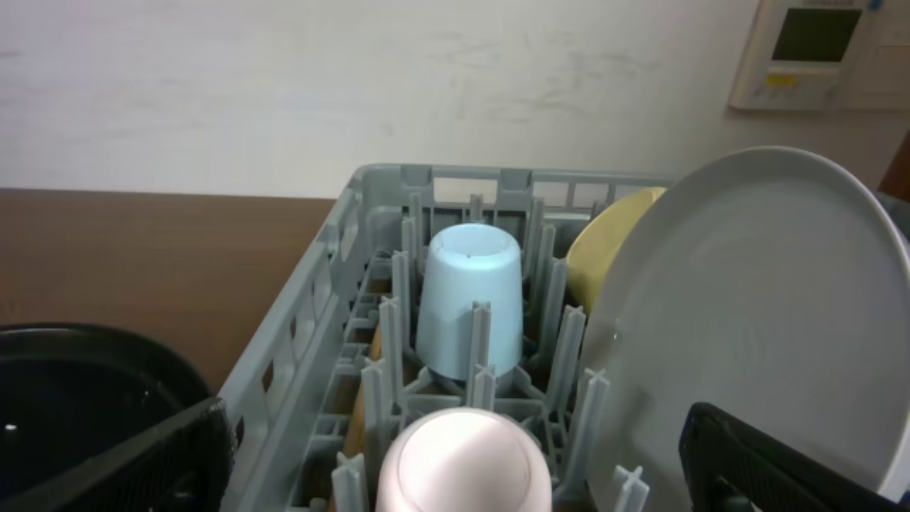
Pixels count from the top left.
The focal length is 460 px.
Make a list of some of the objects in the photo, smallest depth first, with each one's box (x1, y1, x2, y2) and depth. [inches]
1. pink cup: [377, 408, 552, 512]; 6.3 in
2. white plate: [582, 148, 910, 511]; 7.7 in
3. light blue cup: [417, 223, 523, 380]; 10.9 in
4. gray plastic dish rack: [219, 165, 671, 512]; 11.4 in
5. black round plate: [0, 324, 210, 499]; 12.2 in
6. yellow bowl: [566, 188, 665, 314]; 13.8 in
7. white wall intercom: [729, 0, 910, 111]; 21.1 in

